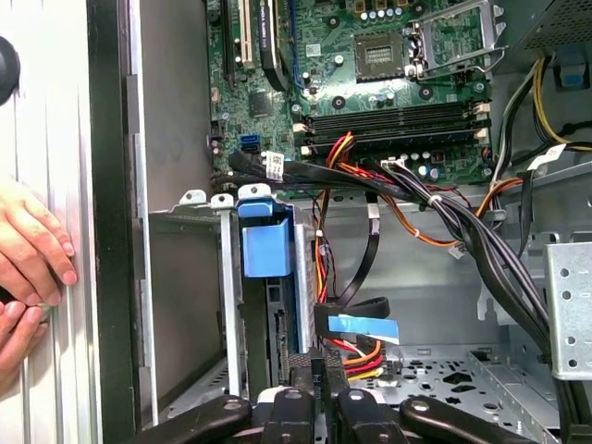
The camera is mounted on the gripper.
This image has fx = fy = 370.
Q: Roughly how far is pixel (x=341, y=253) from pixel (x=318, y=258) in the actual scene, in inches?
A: About 2.9in apart.
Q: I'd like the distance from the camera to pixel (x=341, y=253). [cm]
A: I'd estimate 33.7cm.
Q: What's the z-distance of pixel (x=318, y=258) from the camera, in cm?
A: 26.7cm, roughly.
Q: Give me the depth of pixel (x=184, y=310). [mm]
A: Looks like 267mm.
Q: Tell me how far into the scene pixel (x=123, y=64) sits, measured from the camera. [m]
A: Approximately 0.189m.
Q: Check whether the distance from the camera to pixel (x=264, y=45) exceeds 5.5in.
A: yes
